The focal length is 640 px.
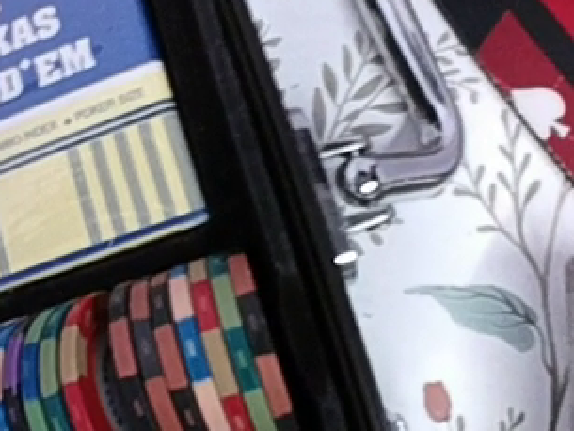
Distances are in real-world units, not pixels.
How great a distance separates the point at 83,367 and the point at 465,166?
97mm

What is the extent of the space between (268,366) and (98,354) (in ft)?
0.091

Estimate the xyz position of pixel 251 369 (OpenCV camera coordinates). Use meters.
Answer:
(-0.005, 0.024, 0.096)

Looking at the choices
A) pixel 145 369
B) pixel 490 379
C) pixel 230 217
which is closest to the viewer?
pixel 145 369

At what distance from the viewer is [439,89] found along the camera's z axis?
14.2 cm

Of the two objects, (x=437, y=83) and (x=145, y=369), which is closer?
(x=145, y=369)

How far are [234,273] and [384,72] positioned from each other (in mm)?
72

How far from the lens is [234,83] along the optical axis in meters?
0.111

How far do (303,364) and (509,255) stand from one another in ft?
0.210

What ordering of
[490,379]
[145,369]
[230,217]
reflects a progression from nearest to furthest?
1. [145,369]
2. [230,217]
3. [490,379]

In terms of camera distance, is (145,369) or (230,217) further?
(230,217)

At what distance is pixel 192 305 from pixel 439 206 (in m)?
0.069

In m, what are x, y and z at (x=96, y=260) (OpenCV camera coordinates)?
(-0.037, 0.009, 0.121)

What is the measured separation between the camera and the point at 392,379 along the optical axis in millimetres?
139

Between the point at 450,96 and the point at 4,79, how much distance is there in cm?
9.8

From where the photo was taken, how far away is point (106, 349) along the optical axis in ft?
0.325

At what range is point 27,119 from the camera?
0.124 m

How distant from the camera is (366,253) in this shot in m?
0.144

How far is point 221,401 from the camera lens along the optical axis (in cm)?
9.6

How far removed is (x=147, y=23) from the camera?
4.98 inches

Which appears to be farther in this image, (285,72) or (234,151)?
(285,72)

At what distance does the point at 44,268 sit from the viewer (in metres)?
0.120

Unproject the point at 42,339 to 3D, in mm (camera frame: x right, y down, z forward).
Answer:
(-42, 21, 103)
